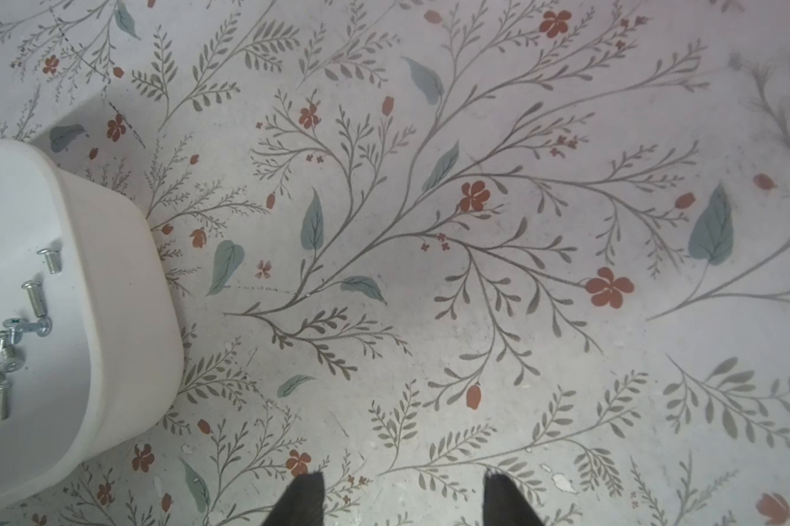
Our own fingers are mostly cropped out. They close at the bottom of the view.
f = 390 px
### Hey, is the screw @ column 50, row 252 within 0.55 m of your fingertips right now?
Yes

